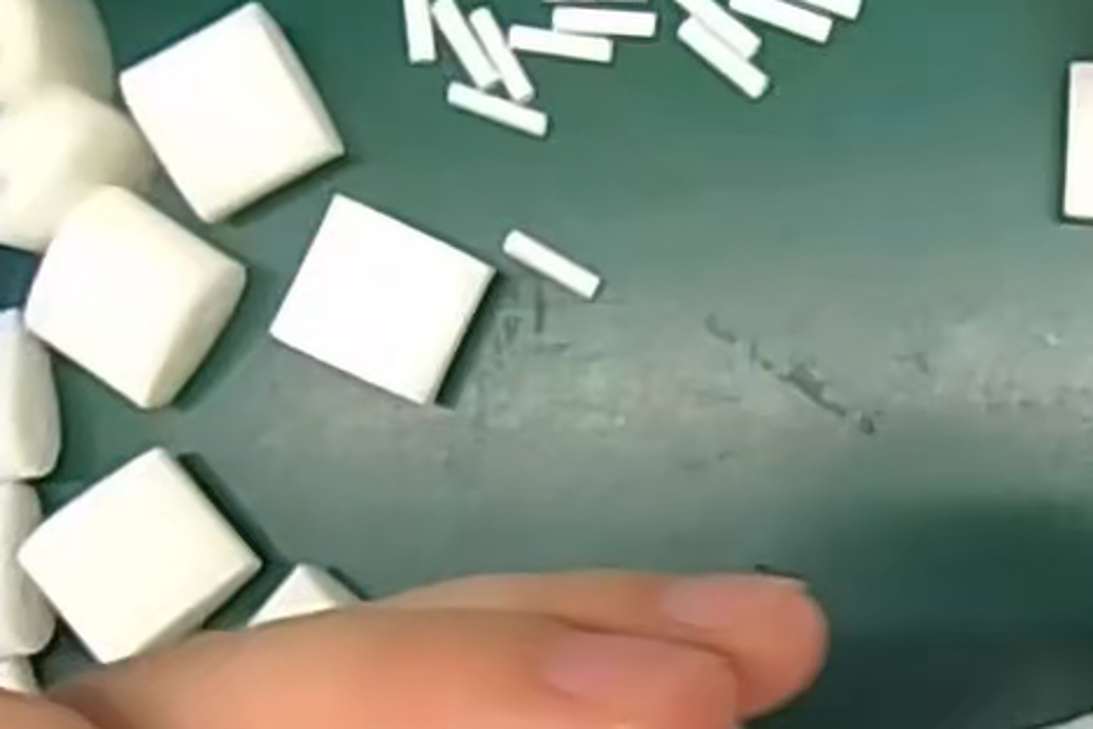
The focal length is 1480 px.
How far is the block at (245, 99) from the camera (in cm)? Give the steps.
Edge pixels: (187, 35), (274, 193)
Physical size ≈ 3.9 cm
Size in the image = √((274 − 187)² + (193 − 35)²) = 180 px
Depth = focal length × physical size / size in the image = 1480 × 3.9 / 180 = 32.1 cm
